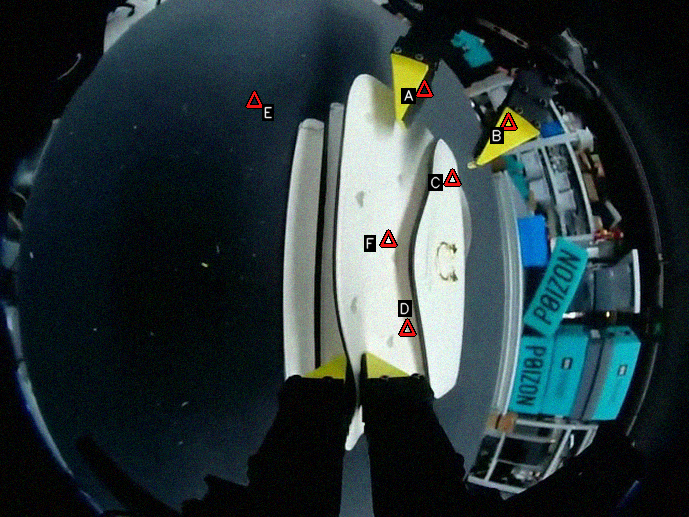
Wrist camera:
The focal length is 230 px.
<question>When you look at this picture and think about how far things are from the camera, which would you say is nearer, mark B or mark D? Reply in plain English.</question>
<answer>Mark B is closer.</answer>
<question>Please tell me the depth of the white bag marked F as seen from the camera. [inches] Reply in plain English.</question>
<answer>About 4.7 inches.</answer>
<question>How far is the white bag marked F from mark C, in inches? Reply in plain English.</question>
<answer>It's about 4.1 inches.</answer>
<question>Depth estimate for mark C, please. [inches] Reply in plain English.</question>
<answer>Looks like 6.7 inches.</answer>
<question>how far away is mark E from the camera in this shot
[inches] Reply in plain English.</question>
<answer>4.3 inches from the camera.</answer>
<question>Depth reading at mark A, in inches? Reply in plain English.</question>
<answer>Maybe 3.4 inches.</answer>
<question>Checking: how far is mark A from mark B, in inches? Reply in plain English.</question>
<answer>Roughly 1.8 inches in a straight line.</answer>
